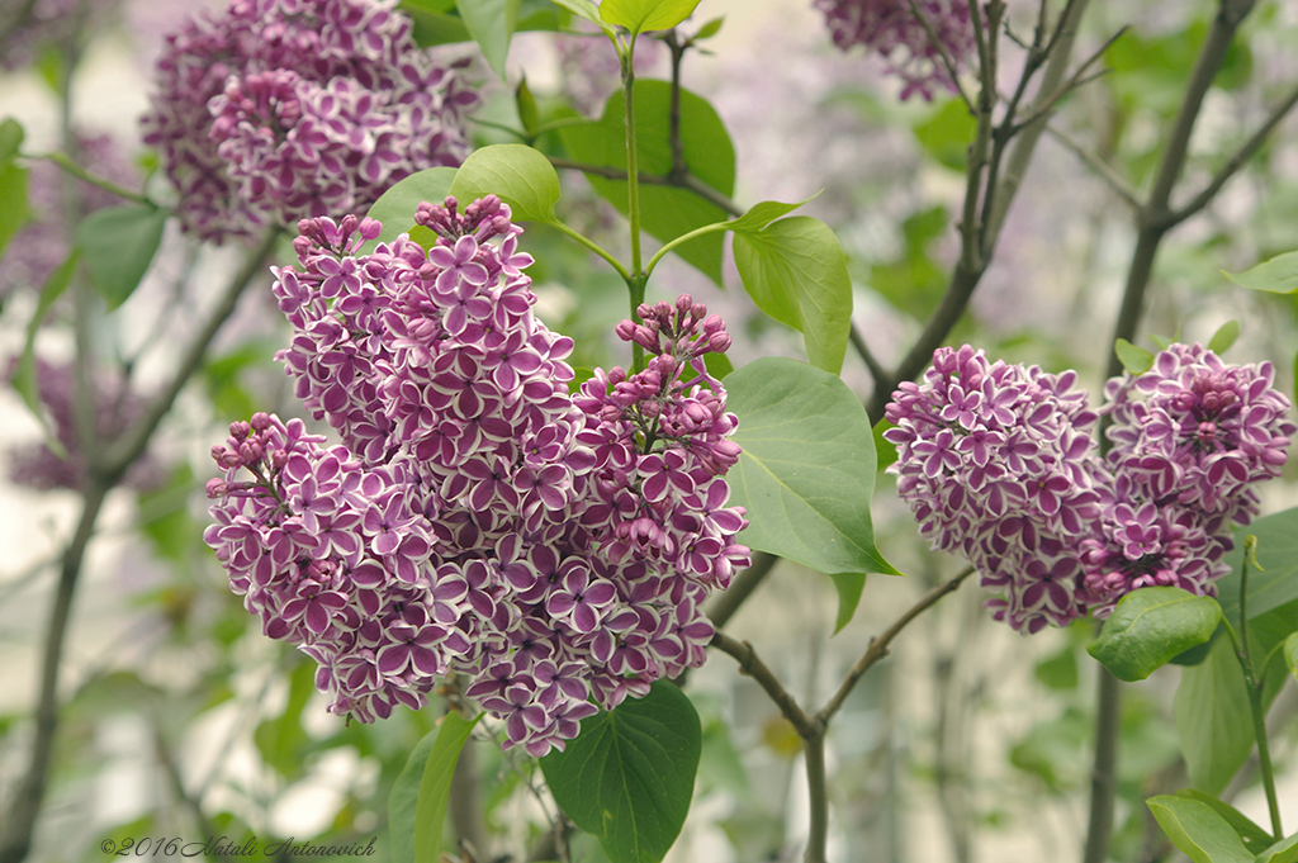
<question>How far should the jaws open to grab the leaf stem at pixel (1256, 693)?</question>
<answer>0.003 m.</answer>
<question>what is distance of the main stem at pixel (634, 198) to the camera</question>
<answer>0.415 m.</answer>
